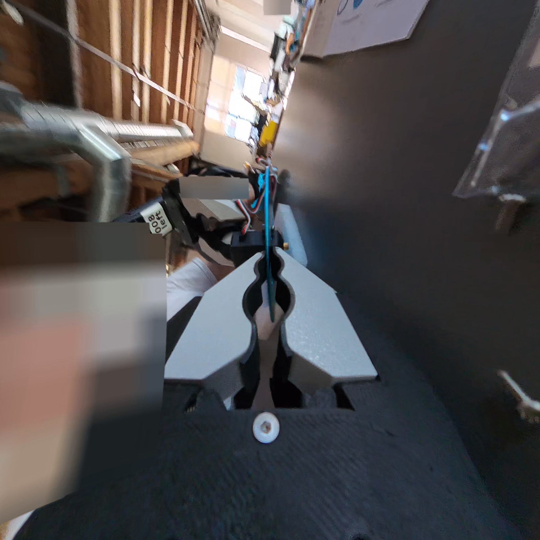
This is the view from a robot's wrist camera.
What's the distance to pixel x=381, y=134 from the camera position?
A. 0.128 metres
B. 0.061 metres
A
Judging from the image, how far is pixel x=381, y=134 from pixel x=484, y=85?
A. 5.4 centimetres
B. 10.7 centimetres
A
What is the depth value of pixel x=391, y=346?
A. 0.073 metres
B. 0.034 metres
A
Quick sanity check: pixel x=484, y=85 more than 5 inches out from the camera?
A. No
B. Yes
A
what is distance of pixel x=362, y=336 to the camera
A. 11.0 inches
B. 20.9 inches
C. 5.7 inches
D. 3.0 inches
D
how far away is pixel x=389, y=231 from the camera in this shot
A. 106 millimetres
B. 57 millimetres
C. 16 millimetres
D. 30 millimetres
A
